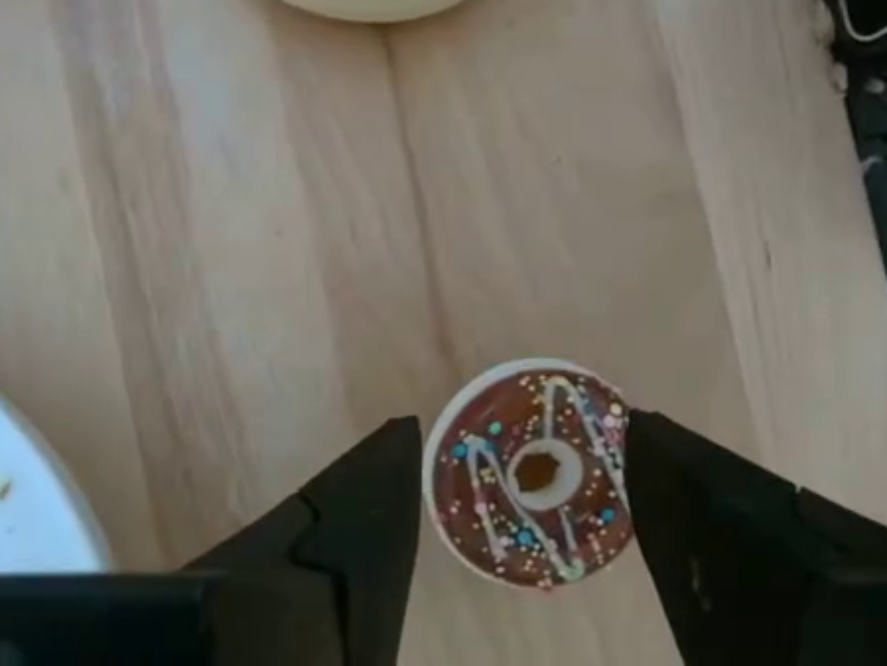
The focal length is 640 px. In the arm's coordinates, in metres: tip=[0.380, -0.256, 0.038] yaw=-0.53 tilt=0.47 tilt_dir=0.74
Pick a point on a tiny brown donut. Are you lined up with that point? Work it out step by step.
Tiny brown donut: pixel (535, 473)
Spot straight below the gripper: (488, 420)
Gap right in the picture ≈ 0.010 m
Gap up in the picture ≈ -0.011 m
Picture right, in the arm's axes = (cos(yaw), sin(yaw)) = (cos(-0.53), sin(-0.53)) = (0.863, -0.506)
Picture up, in the arm's axes = (-sin(yaw), cos(yaw)) = (0.506, 0.863)
Move = gap right * picture right + gap up * picture up = 0.010 * (0.863, -0.506) + (-0.011) * (0.506, 0.863) = (0.003, -0.015) m
New position = tip + move = (0.380, -0.256) + (0.003, -0.015) = (0.383, -0.271) m
Distance to move = sqrt(0.003^2 + (-0.015)^2) = 0.015 m
Lined up (within 0.02 m)? 0.015 < 0.02, so yes
